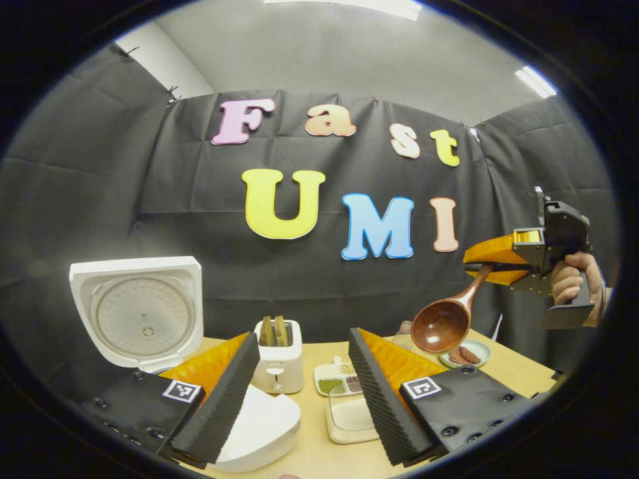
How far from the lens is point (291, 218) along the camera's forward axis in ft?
3.061

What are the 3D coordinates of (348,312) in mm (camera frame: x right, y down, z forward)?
(146, 398, 966)

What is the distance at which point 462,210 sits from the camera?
1.039 meters

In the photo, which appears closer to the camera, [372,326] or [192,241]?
[192,241]

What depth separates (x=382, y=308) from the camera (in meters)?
0.989

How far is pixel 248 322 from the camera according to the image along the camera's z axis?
874mm

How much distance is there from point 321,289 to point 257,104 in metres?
1.136

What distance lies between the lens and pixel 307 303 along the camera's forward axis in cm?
93.3

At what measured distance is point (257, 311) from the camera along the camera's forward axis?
0.885 metres

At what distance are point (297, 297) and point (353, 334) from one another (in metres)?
0.830

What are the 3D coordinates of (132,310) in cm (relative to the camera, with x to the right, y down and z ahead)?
(-33.5, 14.6, 25.0)

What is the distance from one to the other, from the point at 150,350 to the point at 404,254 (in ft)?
3.510

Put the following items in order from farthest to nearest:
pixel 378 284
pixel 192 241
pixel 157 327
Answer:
pixel 378 284, pixel 192 241, pixel 157 327

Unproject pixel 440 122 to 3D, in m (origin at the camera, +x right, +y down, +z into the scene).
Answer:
(0.804, -0.852, 1.007)

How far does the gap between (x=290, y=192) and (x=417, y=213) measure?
644mm

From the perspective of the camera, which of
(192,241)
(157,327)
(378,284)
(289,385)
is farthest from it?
(378,284)

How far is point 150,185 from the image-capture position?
0.768 metres

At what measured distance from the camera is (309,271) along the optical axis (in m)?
0.933

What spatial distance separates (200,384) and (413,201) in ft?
3.670

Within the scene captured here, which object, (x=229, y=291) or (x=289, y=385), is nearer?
(x=289, y=385)

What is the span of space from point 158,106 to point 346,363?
5.519ft

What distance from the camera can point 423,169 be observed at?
3.288 ft

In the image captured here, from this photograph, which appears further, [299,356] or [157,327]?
[299,356]
